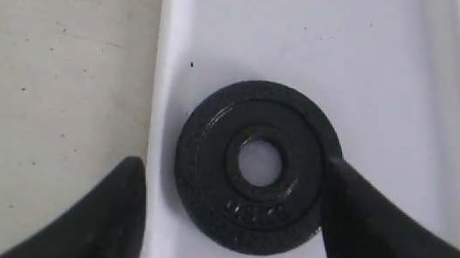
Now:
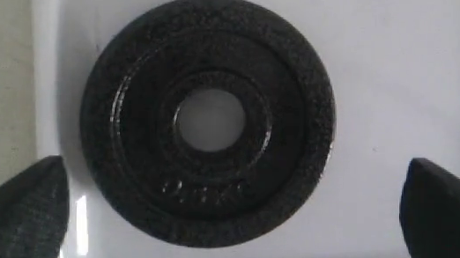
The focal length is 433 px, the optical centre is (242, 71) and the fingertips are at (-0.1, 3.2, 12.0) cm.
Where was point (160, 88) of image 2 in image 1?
[228, 135]
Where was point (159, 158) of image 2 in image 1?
[225, 183]
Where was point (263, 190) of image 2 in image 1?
[296, 212]
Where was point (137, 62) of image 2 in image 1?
[216, 115]
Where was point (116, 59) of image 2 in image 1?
[203, 113]
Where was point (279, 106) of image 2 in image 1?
[305, 152]
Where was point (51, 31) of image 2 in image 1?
[163, 99]
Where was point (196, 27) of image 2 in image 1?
[253, 96]
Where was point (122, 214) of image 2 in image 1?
[198, 222]
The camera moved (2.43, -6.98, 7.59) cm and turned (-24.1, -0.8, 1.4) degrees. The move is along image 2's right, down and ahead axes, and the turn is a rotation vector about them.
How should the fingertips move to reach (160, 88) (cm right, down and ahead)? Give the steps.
Same point in image 1: (228, 135)
Lens distortion: small
Without the rotation = (228, 135) rotated by (24.1, 0.8, -1.4) degrees = (233, -50)
Parallax in y = -50 - 88 = -138 px
Pixels from centre = -50 - 71 = -121 px
Depth = (focal length · move down - pixels from centre · move ahead) / parallax = (433 · (-6.98) - (-121) · 7.59) / (-138) = (-3022.34 - (-918.39)) / (-138) = -2103.95 / (-138) = 15.2 cm
Right of the camera = (x - centre x) · depth / focal length = (160 - 242) · 15.2 / 433 = -2.9 cm
Down from the camera = (y - centre y) · depth / focal length = (88 - 71) · 15.2 / 433 = 0.6 cm
Offset = (right, down, depth) - fingertips = (-2.9, 0.6, 15.2) - (-0.1, 3.2, 12.0) = (-2.8, -2.6, 3.2) cm
Would closing now pinch that exact spot? no
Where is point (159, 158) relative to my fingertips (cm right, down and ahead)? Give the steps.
Same point in image 1: (225, 183)
Lens distortion: small
Without the rotation = (225, 183) rotated by (24.1, 0.8, -1.4) degrees = (232, -2)
Parallax in y = -2 - 158 = -160 px
Pixels from centre = -2 - 71 = -73 px
Depth = (focal length · move down - pixels from centre · move ahead) / parallax = (433 · (-6.98) - (-73) · 7.59) / (-160) = (-3022.34 - (-554.07)) / (-160) = -2468.27 / (-160) = 15.4 cm
Right of the camera = (x - centre x) · depth / focal length = (159 - 242) · 15.4 / 433 = -3.0 cm
Down from the camera = (y - centre y) · depth / focal length = (158 - 71) · 15.4 / 433 = 3.1 cm
Offset = (right, down, depth) - fingertips = (-3.0, 3.1, 15.4) - (-0.1, 3.2, 12.0) = (-2.9, -0.1, 3.4) cm
Would closing now pinch that exact spot? no
